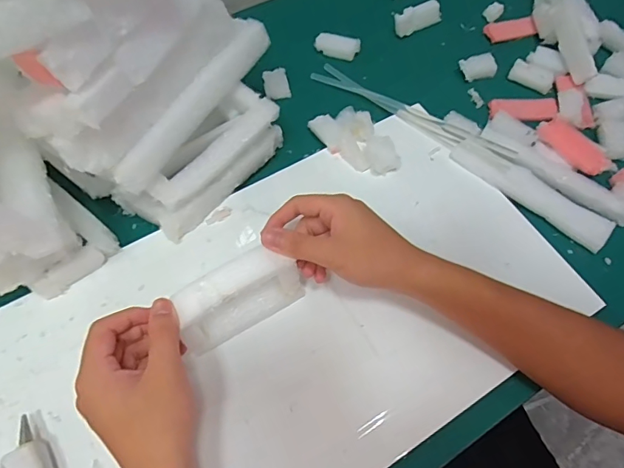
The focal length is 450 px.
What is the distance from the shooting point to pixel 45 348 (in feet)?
1.407

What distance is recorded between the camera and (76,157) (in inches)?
14.58

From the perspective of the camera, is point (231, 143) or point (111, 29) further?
point (231, 143)

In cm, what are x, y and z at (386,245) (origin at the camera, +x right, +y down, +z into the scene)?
(6.2, 0.9, 36.7)

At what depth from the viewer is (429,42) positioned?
58.2 cm

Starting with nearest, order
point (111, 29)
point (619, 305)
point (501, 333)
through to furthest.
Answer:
point (111, 29) → point (501, 333) → point (619, 305)

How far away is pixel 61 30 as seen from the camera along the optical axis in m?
0.309

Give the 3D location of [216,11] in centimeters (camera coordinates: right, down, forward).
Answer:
(-8.6, -20.4, 41.8)

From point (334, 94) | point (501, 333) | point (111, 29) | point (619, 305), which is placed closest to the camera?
point (111, 29)

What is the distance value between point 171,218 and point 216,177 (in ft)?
0.192

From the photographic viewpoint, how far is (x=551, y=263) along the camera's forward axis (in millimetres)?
436

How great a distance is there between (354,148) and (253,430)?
29.6cm

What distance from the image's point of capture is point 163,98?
41.0 cm

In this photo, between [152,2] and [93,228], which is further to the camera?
[93,228]

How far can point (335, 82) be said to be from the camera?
560 mm

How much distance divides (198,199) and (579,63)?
0.469 meters

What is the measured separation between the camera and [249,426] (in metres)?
0.390

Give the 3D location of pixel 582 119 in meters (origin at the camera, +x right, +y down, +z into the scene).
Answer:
(0.315, -0.134, 0.499)

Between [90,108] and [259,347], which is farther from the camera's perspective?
[259,347]

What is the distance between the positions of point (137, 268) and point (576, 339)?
1.297 feet

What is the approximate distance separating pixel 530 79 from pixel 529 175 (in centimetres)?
15.0

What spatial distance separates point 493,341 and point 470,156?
0.207m

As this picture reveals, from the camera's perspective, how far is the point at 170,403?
0.323 meters
